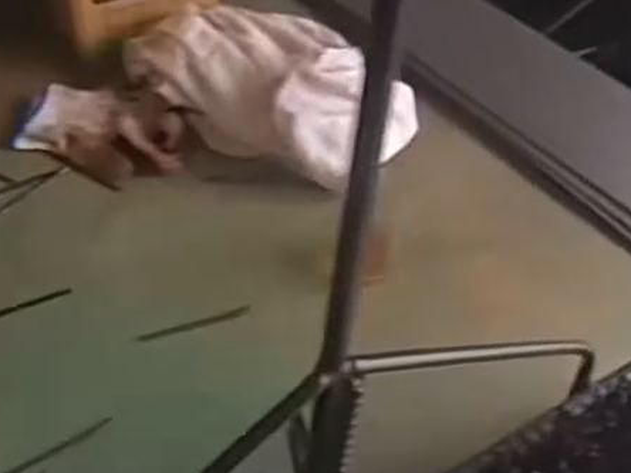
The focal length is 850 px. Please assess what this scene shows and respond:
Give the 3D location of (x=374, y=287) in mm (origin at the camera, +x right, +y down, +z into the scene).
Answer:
(44, 41, 674)

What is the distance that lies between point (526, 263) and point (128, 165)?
1.190 feet

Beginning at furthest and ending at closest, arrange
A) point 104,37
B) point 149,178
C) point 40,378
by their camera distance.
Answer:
point 104,37
point 149,178
point 40,378

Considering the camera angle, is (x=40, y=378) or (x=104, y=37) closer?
(x=40, y=378)

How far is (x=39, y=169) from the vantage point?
76.4 cm

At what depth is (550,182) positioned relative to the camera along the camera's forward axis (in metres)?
0.80

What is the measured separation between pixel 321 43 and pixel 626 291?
372 mm

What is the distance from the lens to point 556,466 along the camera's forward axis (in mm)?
451

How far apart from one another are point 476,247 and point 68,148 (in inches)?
15.00

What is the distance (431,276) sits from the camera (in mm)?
685

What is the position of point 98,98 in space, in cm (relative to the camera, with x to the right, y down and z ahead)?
(-21.4, -13.5, 82.4)

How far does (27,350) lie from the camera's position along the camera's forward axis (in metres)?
0.65

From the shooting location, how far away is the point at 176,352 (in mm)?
675

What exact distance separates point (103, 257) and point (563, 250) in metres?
0.40

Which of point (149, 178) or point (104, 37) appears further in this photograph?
point (104, 37)

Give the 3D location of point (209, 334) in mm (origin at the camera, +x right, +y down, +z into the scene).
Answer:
(-86, 79, 674)

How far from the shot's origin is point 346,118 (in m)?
0.75

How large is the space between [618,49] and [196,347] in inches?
37.07

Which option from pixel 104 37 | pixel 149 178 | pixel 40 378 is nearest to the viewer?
pixel 40 378

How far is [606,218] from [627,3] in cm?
66.8

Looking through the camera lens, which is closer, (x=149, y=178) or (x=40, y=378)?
(x=40, y=378)

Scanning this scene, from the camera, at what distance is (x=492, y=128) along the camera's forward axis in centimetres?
83.6

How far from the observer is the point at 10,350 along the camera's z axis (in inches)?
25.44
